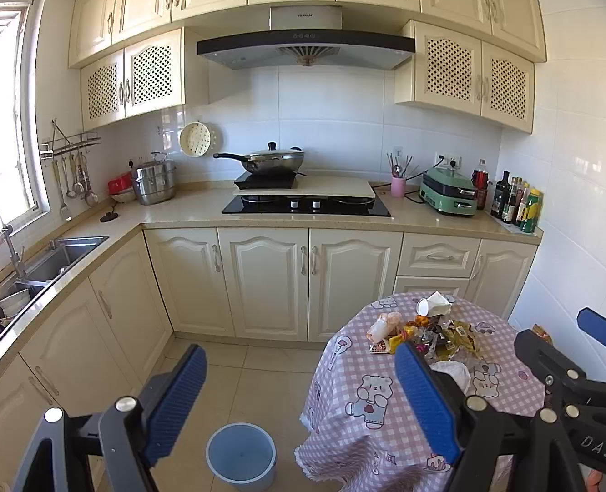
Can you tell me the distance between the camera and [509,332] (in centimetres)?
62.5

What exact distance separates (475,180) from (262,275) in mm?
1285

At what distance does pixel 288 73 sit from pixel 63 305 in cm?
155.0

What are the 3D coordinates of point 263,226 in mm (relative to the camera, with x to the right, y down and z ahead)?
(-166, -85, 1181)

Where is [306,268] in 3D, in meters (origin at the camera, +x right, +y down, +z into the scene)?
(0.018, 0.101, 1.261)

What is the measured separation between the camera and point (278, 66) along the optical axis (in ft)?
4.466

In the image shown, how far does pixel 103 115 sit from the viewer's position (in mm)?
1201

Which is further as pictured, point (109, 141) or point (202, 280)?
point (109, 141)

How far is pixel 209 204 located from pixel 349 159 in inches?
32.58

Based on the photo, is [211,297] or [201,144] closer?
[211,297]

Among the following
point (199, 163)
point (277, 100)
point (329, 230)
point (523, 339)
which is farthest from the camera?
point (199, 163)

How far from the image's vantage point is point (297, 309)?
137.1cm

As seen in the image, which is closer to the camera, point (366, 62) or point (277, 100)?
point (366, 62)

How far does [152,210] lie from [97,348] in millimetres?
781

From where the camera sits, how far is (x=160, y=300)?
1395 mm

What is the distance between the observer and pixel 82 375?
0.717 m

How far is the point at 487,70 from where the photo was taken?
0.977 metres

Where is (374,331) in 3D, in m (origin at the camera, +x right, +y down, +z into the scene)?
(0.166, 0.195, 0.607)

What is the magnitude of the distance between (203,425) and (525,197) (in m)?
1.979

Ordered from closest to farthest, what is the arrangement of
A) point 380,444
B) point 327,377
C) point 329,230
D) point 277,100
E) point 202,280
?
1. point 380,444
2. point 327,377
3. point 329,230
4. point 202,280
5. point 277,100

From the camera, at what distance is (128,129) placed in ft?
5.023

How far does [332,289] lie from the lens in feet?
4.282

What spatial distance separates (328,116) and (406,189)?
624mm
